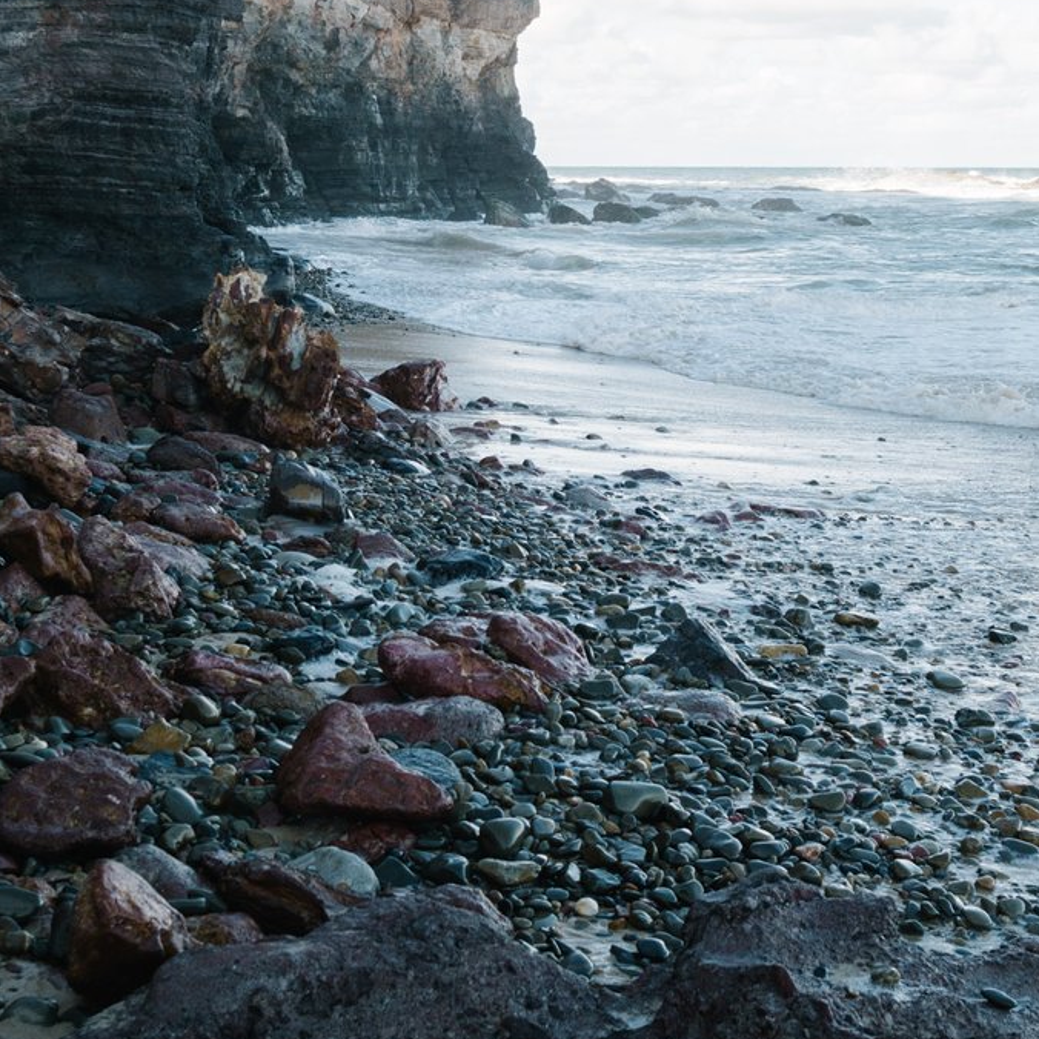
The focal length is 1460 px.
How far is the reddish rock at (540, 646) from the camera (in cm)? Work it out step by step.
Edge pixels: (491, 614), (591, 677)
Actual span ≈ 39.9 cm
Span in the image = √((591 - 491)² + (677 - 614)²) = 118 px
Distance from the camera = focal length · actual span / span in the image = 1460 · 39.9 / 118 = 493.7 cm
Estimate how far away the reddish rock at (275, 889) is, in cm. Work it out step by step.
Edge pixels: (219, 866), (323, 924)
Actual span ≈ 24.0 cm
Span in the image = √((323 - 219)² + (924 - 866)²) = 119 px
Distance from the camera = focal length · actual span / span in the image = 1460 · 24.0 / 119 = 294.5 cm
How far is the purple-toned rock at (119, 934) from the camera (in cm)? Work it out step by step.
Edge pixels: (69, 983), (165, 899)
Actual span ≈ 23.0 cm
Span in the image = √((165 - 69)² + (983 - 899)²) = 128 px
Distance from the camera = focal length · actual span / span in the image = 1460 · 23.0 / 128 = 262.3 cm
